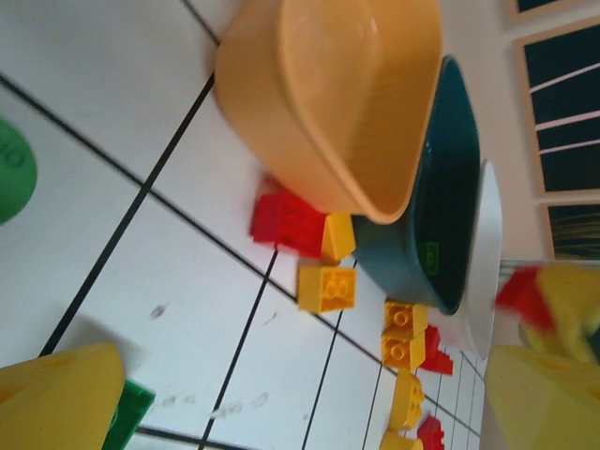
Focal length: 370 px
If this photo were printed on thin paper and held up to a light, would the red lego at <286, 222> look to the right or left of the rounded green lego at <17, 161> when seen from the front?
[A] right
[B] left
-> A
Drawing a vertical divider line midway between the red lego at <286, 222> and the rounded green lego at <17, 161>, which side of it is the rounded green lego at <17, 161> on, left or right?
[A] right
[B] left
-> B
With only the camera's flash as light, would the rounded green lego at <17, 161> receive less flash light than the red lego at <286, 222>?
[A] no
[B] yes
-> A
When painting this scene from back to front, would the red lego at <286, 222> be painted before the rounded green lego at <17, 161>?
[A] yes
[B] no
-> A
